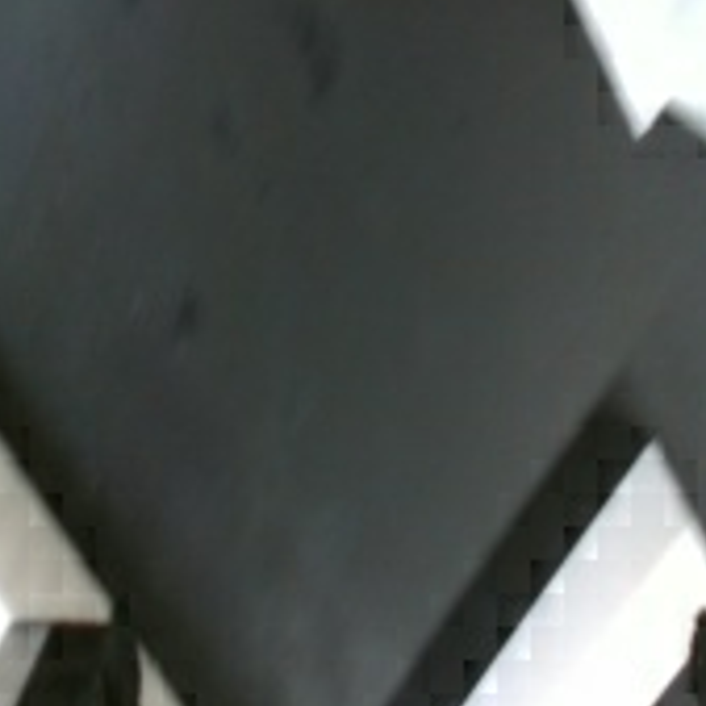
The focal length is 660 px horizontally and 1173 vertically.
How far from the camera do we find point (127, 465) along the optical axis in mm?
219

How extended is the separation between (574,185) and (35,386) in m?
0.17

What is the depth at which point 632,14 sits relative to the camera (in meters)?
0.19

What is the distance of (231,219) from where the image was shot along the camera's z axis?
0.663ft

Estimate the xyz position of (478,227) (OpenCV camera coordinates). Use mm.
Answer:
(39, -22, 202)

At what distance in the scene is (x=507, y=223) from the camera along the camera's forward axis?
0.660 feet

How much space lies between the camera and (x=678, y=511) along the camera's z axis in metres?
0.19

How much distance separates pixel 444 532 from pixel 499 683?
3.5cm

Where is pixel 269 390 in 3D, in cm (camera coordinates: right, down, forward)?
(-2.7, 0.7, 21.3)

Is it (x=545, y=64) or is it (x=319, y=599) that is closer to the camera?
(x=545, y=64)

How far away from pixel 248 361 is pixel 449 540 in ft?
0.25

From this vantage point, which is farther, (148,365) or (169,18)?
(148,365)

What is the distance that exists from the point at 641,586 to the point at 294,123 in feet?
0.42

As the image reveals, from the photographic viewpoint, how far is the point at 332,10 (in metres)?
0.19

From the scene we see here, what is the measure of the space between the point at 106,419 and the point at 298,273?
68 millimetres

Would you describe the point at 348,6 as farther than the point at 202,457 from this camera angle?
No

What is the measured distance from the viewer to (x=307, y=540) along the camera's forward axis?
223mm

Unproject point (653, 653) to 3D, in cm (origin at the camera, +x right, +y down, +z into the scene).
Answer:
(8.9, 5.0, 19.6)

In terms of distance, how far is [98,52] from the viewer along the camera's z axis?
193 mm

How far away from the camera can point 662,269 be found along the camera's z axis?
0.20m

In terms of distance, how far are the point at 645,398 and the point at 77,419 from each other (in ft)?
0.60
